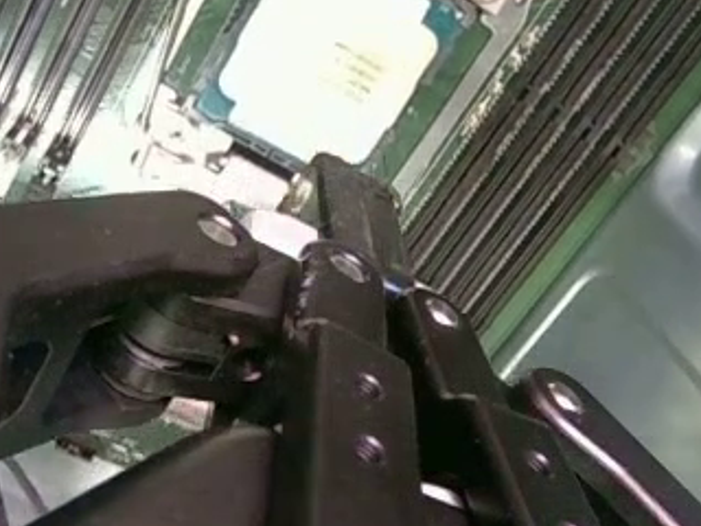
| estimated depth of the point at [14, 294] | 3 inches. |
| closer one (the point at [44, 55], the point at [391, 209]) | The point at [391, 209]. |
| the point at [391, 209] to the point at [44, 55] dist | 4 inches. |
